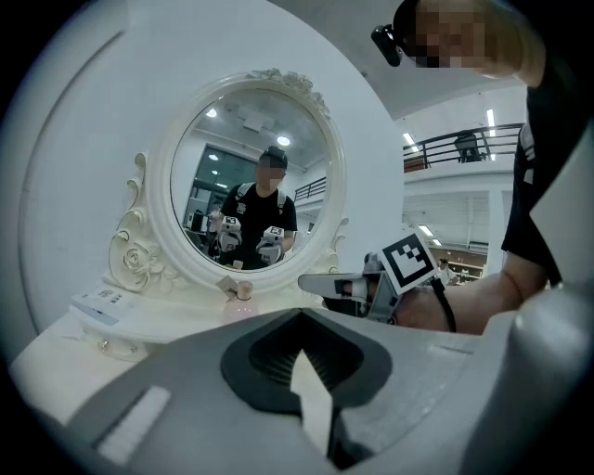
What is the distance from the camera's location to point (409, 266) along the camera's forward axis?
0.133 metres

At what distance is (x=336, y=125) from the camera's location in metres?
0.419

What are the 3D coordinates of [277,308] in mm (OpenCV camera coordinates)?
(-57, 199, 373)

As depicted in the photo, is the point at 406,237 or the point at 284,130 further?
the point at 284,130

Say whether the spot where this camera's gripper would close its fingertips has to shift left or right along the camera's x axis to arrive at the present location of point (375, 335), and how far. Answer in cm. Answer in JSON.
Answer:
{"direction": "right", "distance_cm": 3.2}

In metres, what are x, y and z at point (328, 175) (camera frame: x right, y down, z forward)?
(0.103, -0.216, 0.450)

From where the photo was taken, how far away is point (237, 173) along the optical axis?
335 mm

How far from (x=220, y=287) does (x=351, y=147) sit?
626 mm

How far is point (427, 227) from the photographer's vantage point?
3300 millimetres

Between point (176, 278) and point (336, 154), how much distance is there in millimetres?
577

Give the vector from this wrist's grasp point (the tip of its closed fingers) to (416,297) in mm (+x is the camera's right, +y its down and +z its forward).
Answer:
(137, 18, 24)

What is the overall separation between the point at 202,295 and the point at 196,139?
0.385 metres

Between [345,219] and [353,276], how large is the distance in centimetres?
31.5

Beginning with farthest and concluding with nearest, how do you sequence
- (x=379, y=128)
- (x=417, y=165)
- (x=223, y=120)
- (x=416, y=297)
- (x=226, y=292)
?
1. (x=417, y=165)
2. (x=379, y=128)
3. (x=223, y=120)
4. (x=226, y=292)
5. (x=416, y=297)

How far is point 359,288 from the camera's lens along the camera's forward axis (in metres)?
0.166

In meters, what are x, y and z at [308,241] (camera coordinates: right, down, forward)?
(0.032, 0.009, 0.424)

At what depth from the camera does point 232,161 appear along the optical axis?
323 millimetres

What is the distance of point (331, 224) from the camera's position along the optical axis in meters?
0.439

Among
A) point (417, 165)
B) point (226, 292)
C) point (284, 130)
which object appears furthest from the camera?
point (417, 165)

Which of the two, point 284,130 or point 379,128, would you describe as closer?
point 284,130

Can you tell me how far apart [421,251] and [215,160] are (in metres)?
0.446

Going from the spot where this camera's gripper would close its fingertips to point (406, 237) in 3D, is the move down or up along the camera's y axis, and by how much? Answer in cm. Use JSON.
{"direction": "up", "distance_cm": 5.6}

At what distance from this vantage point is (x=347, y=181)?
46.9cm

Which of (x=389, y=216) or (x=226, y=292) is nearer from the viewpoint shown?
(x=226, y=292)

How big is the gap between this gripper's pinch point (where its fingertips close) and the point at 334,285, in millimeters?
76

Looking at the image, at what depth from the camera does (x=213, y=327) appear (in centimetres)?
23.5

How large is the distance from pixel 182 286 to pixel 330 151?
580mm
